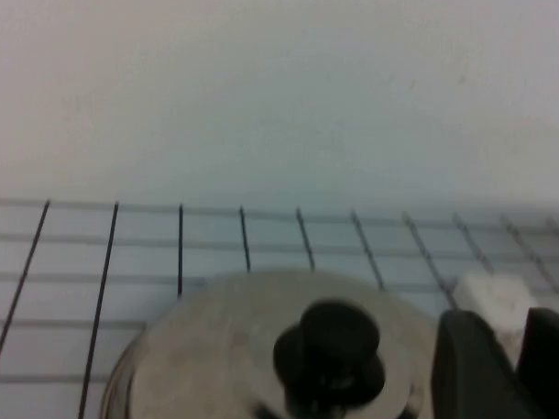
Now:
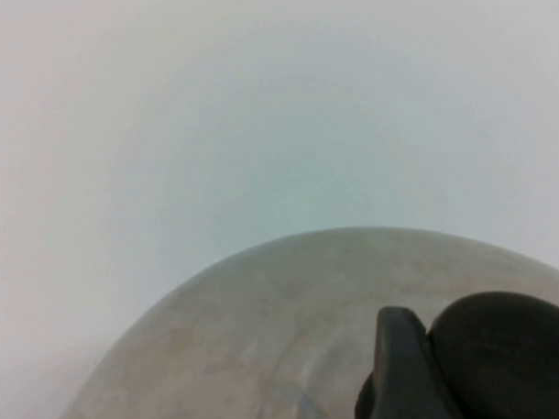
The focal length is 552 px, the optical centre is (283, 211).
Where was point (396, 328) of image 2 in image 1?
on the gripper
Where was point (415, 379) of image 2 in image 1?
on the gripper
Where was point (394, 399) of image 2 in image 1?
on the gripper
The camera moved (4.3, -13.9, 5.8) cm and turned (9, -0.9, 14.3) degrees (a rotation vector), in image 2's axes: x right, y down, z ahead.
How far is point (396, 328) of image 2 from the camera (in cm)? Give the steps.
Same point in image 1: it moves with the camera, so can't triangulate
Depth by eye: about 9.9 cm
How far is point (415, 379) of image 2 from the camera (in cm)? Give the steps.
Same point in image 1: it moves with the camera, so can't triangulate
Depth by eye: about 8.3 cm
